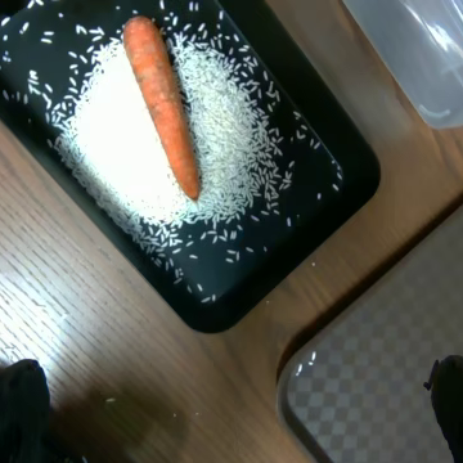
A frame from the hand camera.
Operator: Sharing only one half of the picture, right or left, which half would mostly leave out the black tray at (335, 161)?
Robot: Left
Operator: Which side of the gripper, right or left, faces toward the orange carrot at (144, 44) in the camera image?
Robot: Left
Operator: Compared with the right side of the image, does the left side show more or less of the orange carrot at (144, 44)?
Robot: More
